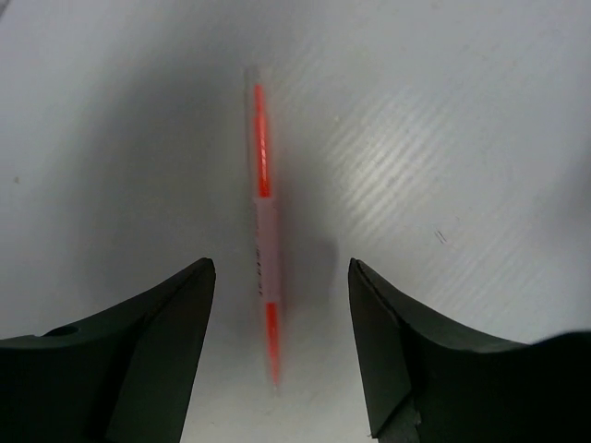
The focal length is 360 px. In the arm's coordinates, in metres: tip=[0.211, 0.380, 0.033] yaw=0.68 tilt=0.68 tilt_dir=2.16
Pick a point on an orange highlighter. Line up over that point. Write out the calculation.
Orange highlighter: pixel (259, 147)
Where the gripper would land: (279, 255)
Error right in the picture ≈ -0.009 m
Error up in the picture ≈ 0.048 m
Picture right, in the arm's axes = (cos(yaw), sin(yaw)) = (cos(0.68), sin(0.68)) = (0.778, 0.629)
Picture up, in the arm's axes = (-sin(yaw), cos(yaw)) = (-0.629, 0.778)
Move = error right × picture right + error up × picture up = -0.009 × (0.778, 0.629) + 0.048 × (-0.629, 0.778) = (-0.037, 0.032) m
Target = tip + move = (0.211, 0.380) + (-0.037, 0.032) = (0.174, 0.412) m
Length of the move = √((-0.037)² + 0.032²) = 0.049 m
Lined up to begin with (within 0.02 m)? 0.049 ≥ 0.02, so no
